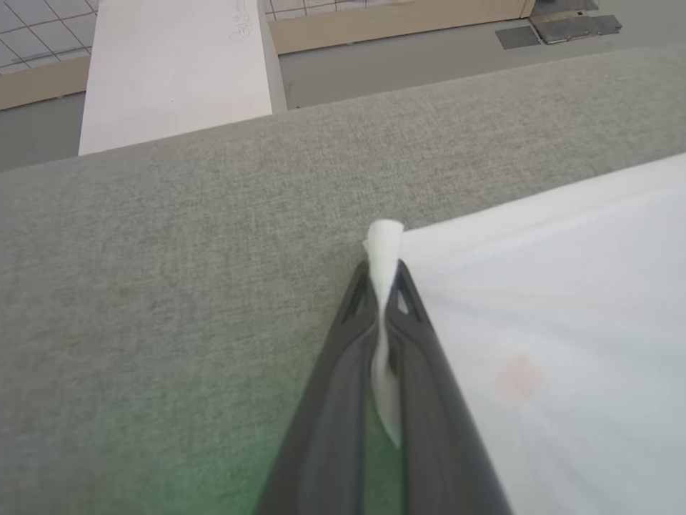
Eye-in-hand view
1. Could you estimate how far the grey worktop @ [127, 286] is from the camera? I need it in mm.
102
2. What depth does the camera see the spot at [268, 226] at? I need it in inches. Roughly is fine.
4
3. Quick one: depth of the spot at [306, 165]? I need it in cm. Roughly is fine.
11
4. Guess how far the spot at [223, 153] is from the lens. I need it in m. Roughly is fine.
0.12
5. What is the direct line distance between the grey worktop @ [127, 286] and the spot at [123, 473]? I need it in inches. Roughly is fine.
2
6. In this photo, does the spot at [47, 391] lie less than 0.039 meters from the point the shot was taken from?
nope
